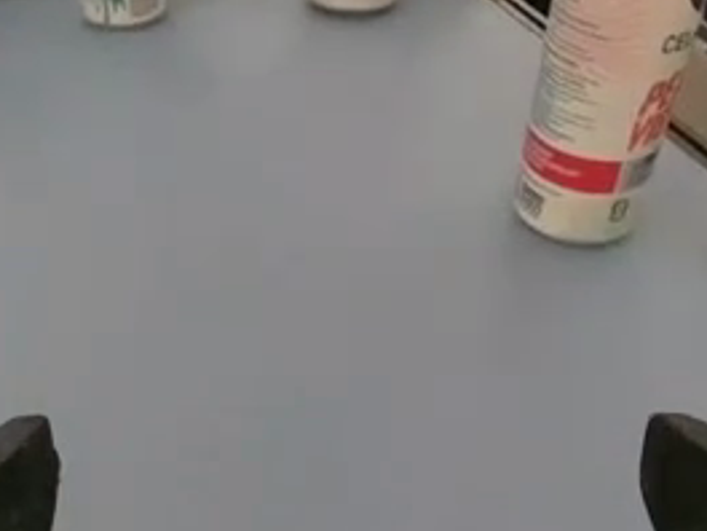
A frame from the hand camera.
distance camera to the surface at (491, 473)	326 mm
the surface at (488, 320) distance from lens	393 mm
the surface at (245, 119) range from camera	528 mm
